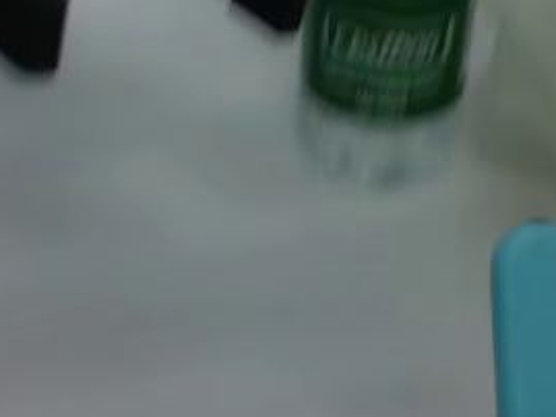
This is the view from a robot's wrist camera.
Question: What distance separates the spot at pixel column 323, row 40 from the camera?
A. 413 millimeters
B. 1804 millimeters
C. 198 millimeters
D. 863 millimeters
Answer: A

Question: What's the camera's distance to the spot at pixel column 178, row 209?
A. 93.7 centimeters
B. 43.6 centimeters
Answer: B

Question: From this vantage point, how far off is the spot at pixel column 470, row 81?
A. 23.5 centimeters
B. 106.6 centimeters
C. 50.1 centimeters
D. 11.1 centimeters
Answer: C

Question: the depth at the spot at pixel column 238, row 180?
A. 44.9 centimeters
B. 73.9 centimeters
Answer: A

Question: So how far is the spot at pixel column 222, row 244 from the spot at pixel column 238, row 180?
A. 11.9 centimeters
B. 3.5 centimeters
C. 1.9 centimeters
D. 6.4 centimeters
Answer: B

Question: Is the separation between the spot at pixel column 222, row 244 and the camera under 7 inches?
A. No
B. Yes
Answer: A

